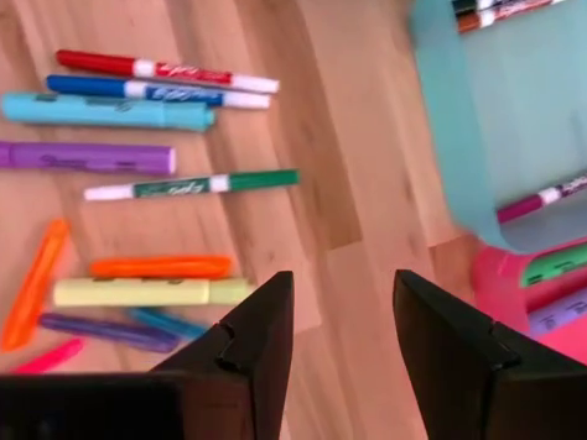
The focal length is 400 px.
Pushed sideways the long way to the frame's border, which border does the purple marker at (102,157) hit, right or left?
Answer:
right
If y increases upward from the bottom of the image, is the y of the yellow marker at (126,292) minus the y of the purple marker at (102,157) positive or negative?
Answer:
negative
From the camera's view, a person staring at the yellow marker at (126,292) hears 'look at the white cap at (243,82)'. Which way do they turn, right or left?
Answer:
right
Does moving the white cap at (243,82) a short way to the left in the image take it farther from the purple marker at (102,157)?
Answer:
no
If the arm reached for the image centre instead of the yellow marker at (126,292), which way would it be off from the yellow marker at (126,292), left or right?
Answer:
right
